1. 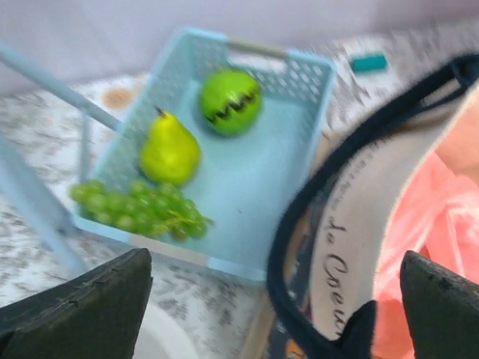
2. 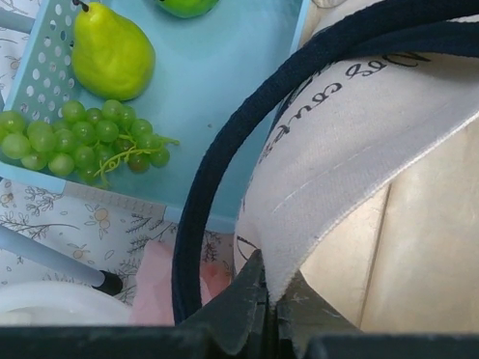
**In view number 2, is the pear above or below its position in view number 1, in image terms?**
Above.

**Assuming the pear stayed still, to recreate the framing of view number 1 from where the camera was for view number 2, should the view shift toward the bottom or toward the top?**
Toward the top.

